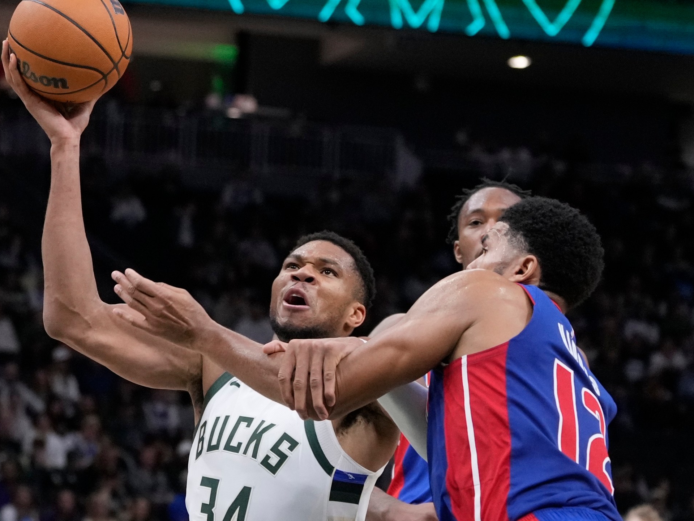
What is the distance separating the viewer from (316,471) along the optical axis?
11.6 feet

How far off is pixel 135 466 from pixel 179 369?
291 inches

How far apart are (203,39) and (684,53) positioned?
883 centimetres

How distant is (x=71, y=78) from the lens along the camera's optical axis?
3584mm

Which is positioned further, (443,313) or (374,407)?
(374,407)

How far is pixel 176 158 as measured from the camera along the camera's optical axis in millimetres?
16230

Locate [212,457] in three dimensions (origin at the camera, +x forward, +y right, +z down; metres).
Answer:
(3.56, -0.43, 0.63)

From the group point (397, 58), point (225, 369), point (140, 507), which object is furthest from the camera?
point (397, 58)

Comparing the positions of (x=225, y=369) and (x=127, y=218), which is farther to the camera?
(x=127, y=218)

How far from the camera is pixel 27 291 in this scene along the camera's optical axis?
12.8m

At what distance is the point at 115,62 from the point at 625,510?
9.74 m

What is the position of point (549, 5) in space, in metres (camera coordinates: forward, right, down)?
(12.68, 2.29, -2.89)

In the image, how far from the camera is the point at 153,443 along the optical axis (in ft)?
36.3

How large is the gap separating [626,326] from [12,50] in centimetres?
1252

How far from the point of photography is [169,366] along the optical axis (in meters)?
3.80

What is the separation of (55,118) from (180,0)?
337 inches

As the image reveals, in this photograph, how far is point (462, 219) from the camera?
4.50 m

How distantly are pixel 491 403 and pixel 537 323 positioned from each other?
24cm

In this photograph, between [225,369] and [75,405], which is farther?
[75,405]

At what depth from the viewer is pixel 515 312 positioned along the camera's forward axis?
110 inches

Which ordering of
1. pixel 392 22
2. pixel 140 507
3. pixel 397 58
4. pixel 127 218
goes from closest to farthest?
pixel 140 507
pixel 392 22
pixel 127 218
pixel 397 58

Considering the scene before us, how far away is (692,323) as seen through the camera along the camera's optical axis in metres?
15.6

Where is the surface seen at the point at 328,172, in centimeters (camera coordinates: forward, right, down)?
(1680, -29, -133)
